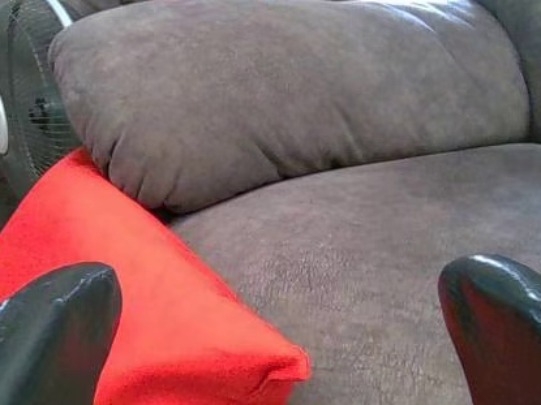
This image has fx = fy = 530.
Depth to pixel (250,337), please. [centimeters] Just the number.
28.2
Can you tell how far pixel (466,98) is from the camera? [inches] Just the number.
25.0
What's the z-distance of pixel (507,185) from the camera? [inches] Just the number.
19.4
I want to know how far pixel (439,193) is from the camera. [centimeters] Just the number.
46.9
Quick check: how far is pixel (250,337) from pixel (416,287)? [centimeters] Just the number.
12.7
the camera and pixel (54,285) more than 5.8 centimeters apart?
yep
